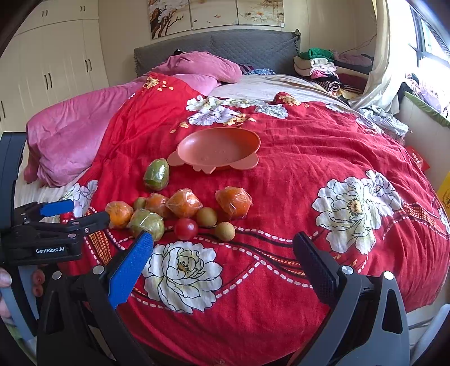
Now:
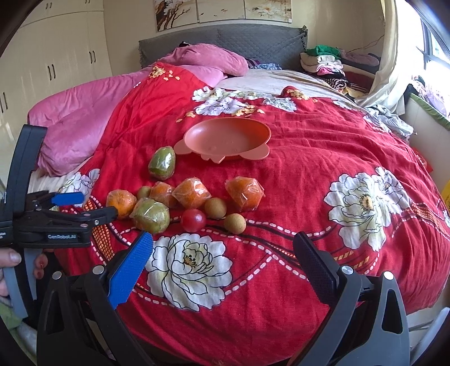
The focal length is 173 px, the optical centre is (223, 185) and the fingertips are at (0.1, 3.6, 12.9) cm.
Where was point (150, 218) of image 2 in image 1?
[146, 228]
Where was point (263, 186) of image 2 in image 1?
[252, 195]
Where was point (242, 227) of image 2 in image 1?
[231, 234]
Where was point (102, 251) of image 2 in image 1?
[102, 259]
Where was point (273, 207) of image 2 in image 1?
[261, 215]
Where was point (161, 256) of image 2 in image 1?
[157, 263]
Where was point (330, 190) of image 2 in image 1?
[318, 196]
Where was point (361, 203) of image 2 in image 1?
[349, 208]
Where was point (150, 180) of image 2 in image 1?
[146, 191]
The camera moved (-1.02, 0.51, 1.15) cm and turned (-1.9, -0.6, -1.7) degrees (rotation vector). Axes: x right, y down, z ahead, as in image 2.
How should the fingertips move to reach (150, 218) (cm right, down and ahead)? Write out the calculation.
Match in image 1: (146, 228)
Lens distortion: small
Corrected for the turn = (146, 228) rotated by (1.9, 0.6, 1.7) degrees = (148, 220)
Parallax in x = 148 - 150 = -2 px, too small to triangulate
Depth ≈ 17.9 cm
Right of the camera ≈ -8.1 cm
Down from the camera ≈ 3.7 cm
Offset = (right, down, depth) - fingertips = (-8.1, 3.7, 17.9) - (0.1, 3.6, 12.9) = (-8.2, 0.1, 5.0) cm
Between the fingers? no
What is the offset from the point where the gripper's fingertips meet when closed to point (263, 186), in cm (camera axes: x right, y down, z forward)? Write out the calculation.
Match in image 1: (252, 195)
Lens distortion: small
Corrected for the turn = (252, 195) rotated by (1.9, 0.6, 1.7) degrees = (254, 190)
Parallax in x = 254 - 263 = -9 px, too small to triangulate
Depth ≈ 22.2 cm
Right of the camera ≈ 5.4 cm
Down from the camera ≈ 0.2 cm
Offset = (right, down, depth) - fingertips = (5.4, 0.2, 22.2) - (0.1, 3.6, 12.9) = (5.3, -3.4, 9.3) cm
Between the fingers? no
